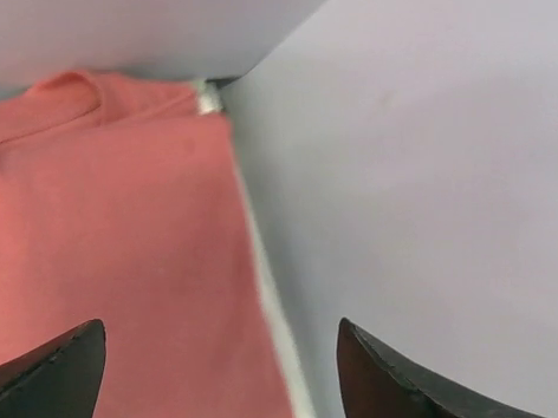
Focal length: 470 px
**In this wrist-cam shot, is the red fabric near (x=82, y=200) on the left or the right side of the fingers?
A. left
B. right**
A. left

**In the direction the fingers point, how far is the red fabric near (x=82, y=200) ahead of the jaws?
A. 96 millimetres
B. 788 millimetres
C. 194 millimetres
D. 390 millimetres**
A. 96 millimetres

